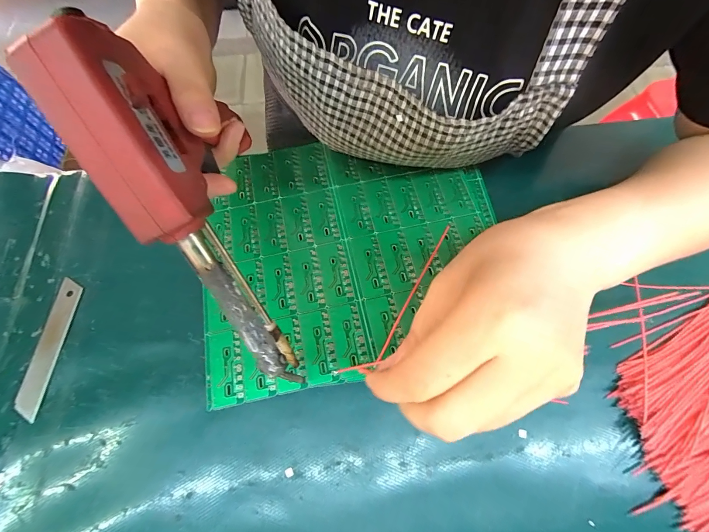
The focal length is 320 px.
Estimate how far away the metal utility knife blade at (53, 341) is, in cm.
23.1
